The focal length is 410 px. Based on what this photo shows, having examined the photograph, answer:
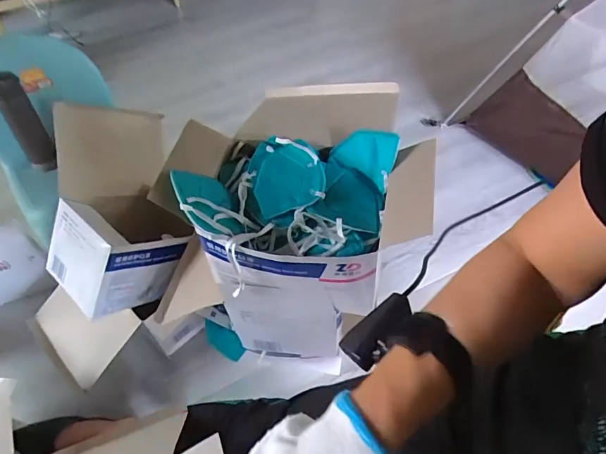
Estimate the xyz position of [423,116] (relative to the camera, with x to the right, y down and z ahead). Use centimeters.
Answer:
(47.1, -43.0, 161.6)

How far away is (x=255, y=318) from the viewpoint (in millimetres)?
722

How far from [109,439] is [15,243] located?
636 mm

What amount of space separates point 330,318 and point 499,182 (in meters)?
0.925

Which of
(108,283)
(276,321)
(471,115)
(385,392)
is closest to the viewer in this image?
(385,392)

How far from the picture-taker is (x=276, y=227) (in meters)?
0.598

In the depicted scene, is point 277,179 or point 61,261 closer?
point 277,179

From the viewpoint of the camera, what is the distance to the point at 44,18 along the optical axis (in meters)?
2.087

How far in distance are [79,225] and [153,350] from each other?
14.69 inches

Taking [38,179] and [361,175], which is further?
[38,179]

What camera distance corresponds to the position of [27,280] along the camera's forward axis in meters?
1.143

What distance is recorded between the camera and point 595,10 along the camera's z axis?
116.8 centimetres

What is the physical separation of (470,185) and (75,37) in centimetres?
210.2

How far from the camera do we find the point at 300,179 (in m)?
0.624

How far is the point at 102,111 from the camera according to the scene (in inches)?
34.05

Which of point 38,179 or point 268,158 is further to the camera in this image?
point 38,179

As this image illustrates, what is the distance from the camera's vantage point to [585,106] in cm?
124.4

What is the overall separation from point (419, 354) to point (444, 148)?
4.314 feet

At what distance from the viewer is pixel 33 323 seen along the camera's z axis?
102.3cm

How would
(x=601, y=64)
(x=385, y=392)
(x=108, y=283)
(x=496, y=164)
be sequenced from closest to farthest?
(x=385, y=392) → (x=108, y=283) → (x=601, y=64) → (x=496, y=164)

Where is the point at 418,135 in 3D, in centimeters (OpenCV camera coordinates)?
(44.3, -35.1, 159.3)

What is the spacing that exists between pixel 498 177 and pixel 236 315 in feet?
3.397

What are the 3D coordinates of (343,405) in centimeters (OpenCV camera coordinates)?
(2.9, 12.8, 29.7)
